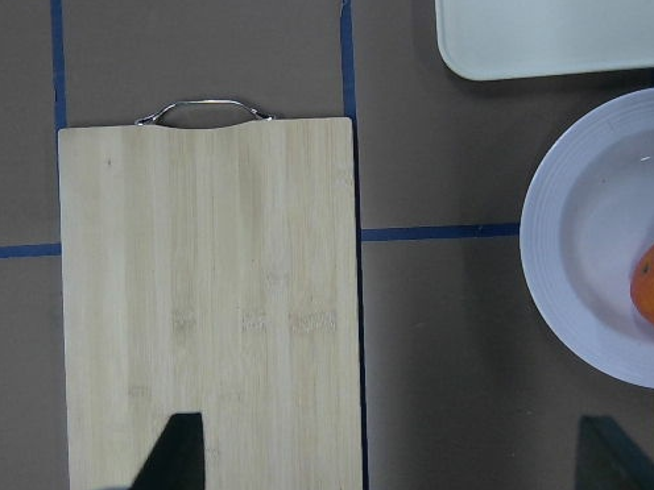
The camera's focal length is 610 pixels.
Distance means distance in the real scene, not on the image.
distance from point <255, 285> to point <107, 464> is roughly 19.8 cm
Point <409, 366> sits 50.1 cm from the camera.
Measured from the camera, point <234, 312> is 50.5 cm away.
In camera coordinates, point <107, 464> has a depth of 52.1 cm.
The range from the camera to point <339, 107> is 49.4 cm.
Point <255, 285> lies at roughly 50.3 cm from the camera.
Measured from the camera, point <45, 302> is 52.3 cm away.
